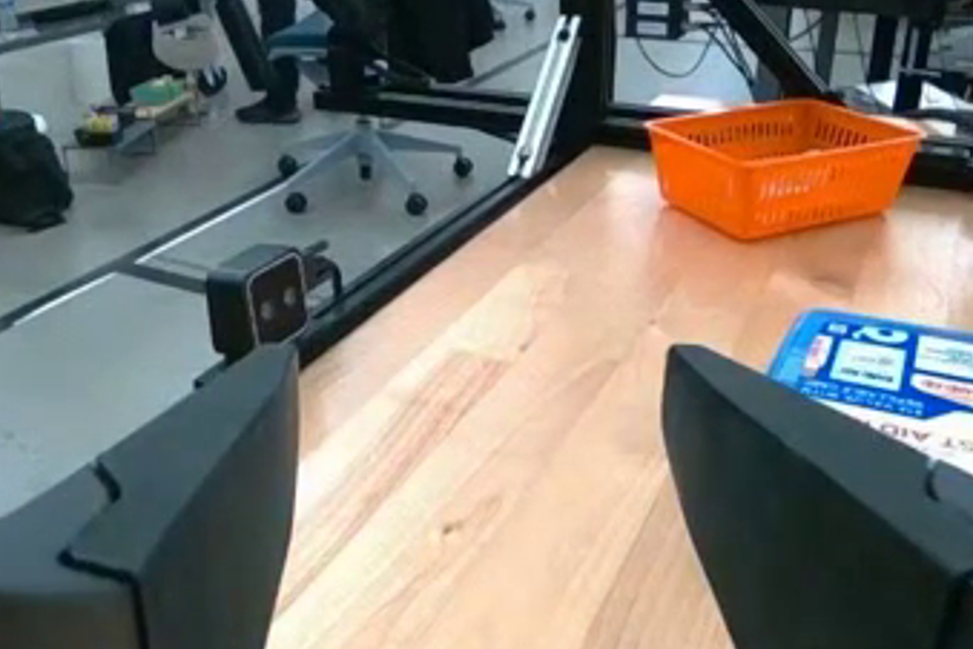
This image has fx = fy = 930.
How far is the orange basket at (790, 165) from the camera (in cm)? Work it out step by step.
True size ≈ 16.5 cm
Opposite edges: (660, 186), (915, 148)
Size in pixels = √((915 − 660)² + (186 − 148)²) = 258 px
Distance = focal length × true size ÷ size in pixels = 930 × 16.5 ÷ 258 = 59.5 cm
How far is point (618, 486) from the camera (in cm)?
38.4
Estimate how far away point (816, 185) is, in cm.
59.6
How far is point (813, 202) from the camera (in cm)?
60.3
